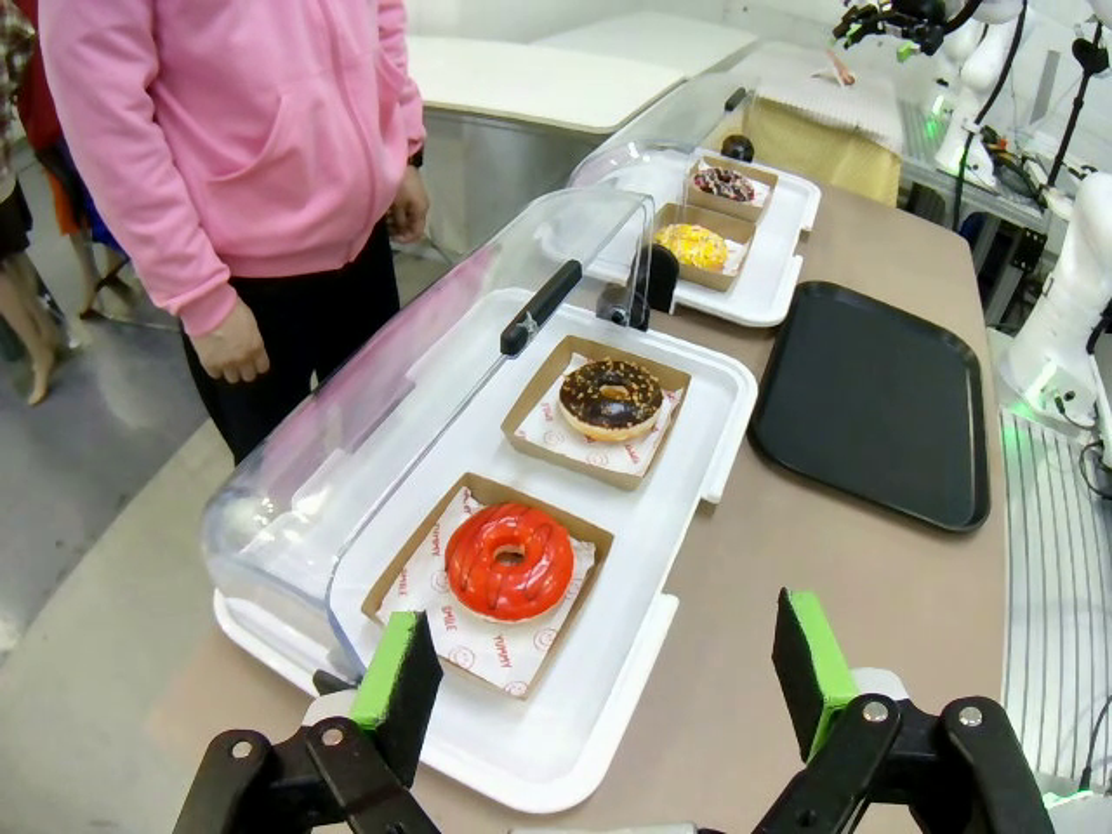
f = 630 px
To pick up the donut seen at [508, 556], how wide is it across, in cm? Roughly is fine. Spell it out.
Nine centimetres.
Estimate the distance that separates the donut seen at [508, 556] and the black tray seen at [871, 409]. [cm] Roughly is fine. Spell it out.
Forty-two centimetres.
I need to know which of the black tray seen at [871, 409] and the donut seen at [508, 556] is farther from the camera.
The black tray.
